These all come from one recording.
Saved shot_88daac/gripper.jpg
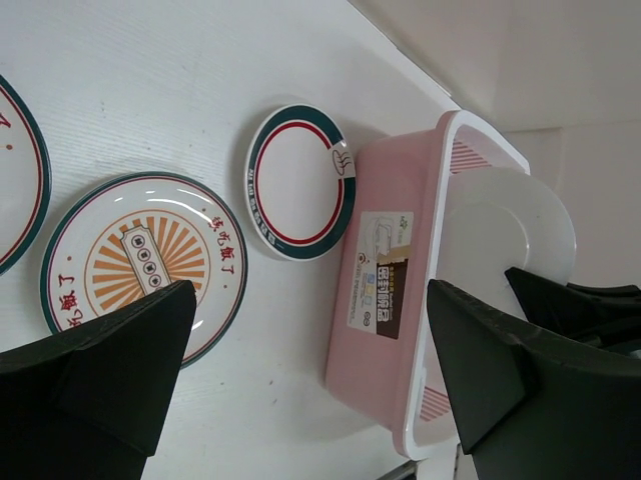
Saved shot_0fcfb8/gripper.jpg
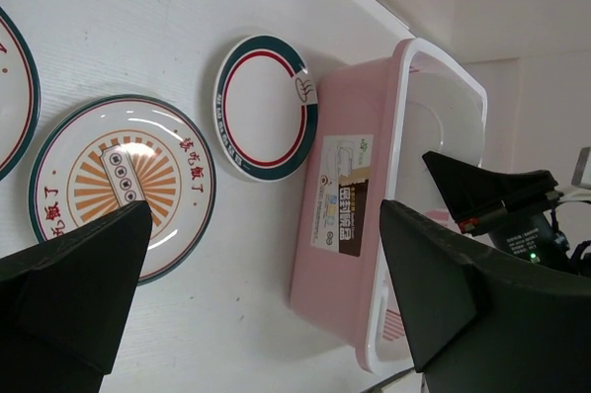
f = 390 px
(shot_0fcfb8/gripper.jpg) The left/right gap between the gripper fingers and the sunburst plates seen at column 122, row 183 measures 13.9 centimetres left.
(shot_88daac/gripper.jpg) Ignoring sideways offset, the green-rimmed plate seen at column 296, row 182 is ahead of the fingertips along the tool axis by 26.5 centimetres.
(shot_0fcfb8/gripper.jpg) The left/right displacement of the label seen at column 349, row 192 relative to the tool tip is 9.6 centimetres right.
